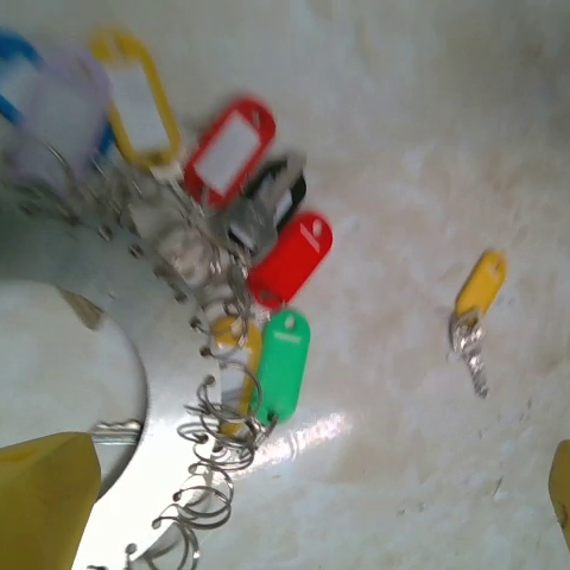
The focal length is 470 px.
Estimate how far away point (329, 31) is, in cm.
20.8
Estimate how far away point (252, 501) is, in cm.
19.8
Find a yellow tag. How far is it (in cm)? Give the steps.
Pixel: (145, 130)
Opposite edges: (112, 29), (157, 165)
Apparent span = √((157 - 112)² + (165 - 29)²) = 143 px
Physical span ≈ 4.9 cm
Distance from the camera = focal length · physical span / apparent span = 470 · 4.9 / 143 = 16.1 cm
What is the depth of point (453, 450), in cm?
25.9
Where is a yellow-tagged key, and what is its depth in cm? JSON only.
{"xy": [227, 329], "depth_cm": 18.9}
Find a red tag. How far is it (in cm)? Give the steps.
Pixel: (274, 282)
Opposite edges: (258, 302), (323, 219)
Apparent span = √((323 - 258)² + (302 - 219)²) = 105 px
Physical span ≈ 4.7 cm
Distance from the camera = focal length · physical span / apparent span = 470 · 4.7 / 105 = 21.0 cm
